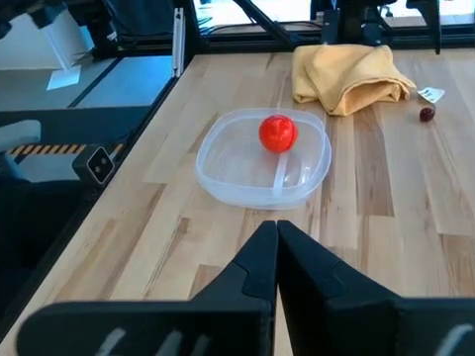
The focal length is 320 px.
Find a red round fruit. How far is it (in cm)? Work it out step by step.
Position in the image: (278, 129)
Opposite edges: (259, 133), (297, 133)
Apparent size = 297 − 259 = 38 px
Actual size ≈ 5.5 cm
Depth = focal length × actual size / apparent size = 320 × 5.5 / 38 = 46.3 cm
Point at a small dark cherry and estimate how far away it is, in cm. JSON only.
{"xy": [426, 117], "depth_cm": 51.1}
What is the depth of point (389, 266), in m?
0.347
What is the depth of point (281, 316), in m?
0.325
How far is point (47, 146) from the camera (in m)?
1.950
